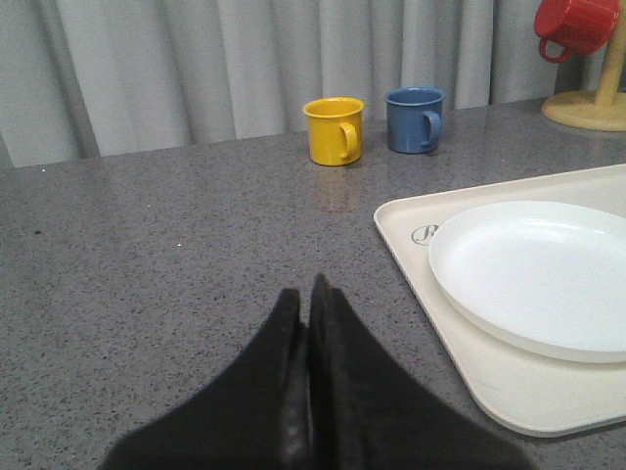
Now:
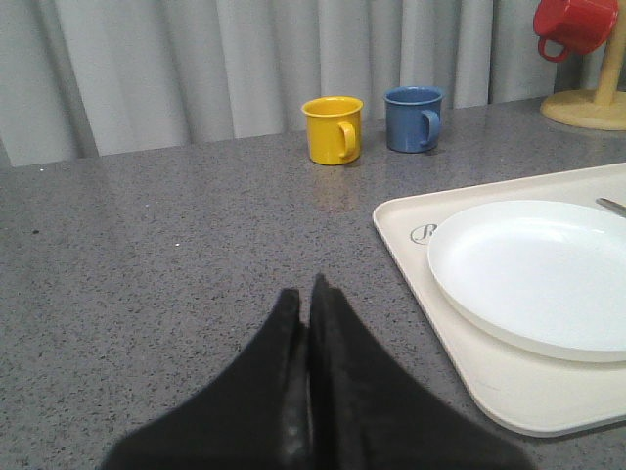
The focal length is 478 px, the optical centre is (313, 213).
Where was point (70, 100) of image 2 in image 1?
[72, 101]
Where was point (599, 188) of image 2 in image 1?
[600, 189]
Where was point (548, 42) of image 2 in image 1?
[549, 43]
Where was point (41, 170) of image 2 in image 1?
[43, 171]
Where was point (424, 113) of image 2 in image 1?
[426, 114]
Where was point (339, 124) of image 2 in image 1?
[341, 125]
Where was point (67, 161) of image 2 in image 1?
[69, 161]
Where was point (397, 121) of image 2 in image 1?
[398, 122]
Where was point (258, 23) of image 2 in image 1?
[260, 24]
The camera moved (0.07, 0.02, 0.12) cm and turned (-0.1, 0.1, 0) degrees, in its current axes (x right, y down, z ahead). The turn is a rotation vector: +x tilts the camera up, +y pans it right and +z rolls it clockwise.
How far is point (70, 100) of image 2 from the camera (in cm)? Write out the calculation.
Same point in image 1: (72, 101)
Lens distortion: small
Corrected for the turn = (72, 101) rotated by (0.1, -0.1, 0) degrees = (71, 100)
Parallax in x = 71 - 70 = 1 px, too small to triangulate
Depth: about 67.7 cm
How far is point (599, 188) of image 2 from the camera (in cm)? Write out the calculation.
Same point in image 1: (600, 189)
Lens distortion: small
Corrected for the turn = (600, 189) rotated by (0.1, -0.1, 0) degrees = (599, 188)
Parallax in x = 599 - 599 = 0 px, too small to triangulate
Depth: about 49.4 cm
